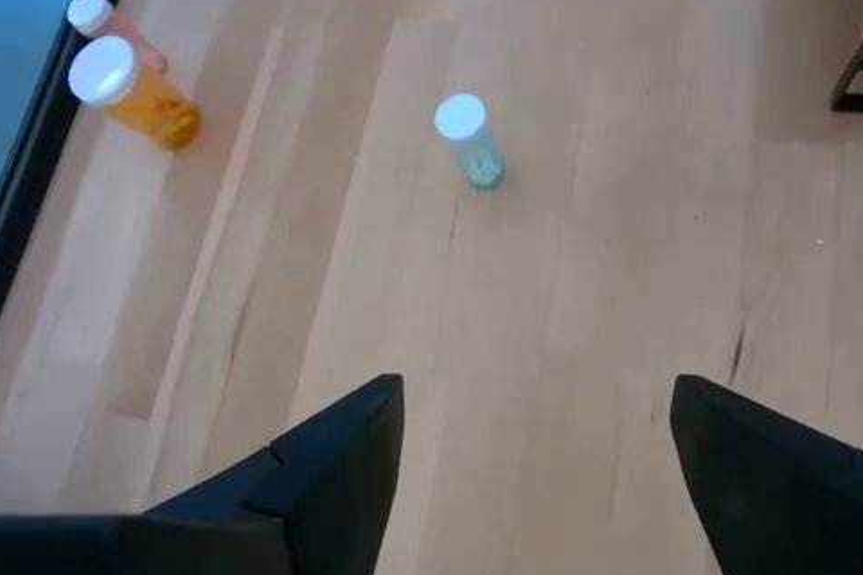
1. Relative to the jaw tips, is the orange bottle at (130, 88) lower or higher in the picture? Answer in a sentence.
The orange bottle at (130, 88) is higher in the picture.
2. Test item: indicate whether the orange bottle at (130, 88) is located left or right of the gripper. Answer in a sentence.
Aligning the TCP with the orange bottle at (130, 88) requires a shift to the left.
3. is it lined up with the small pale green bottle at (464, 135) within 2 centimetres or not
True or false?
False.
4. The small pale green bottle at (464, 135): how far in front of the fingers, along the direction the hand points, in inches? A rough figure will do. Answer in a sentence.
To be level with the small pale green bottle at (464, 135), the gripper must still advance 8 inches.
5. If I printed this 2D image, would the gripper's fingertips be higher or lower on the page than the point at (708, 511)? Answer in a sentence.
The gripper's fingertips are higher in the 2D image.
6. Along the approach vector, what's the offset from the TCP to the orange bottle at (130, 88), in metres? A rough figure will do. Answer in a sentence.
In the pointing direction, the distance still to close between the jaws and the orange bottle at (130, 88) is 0.28 metres.
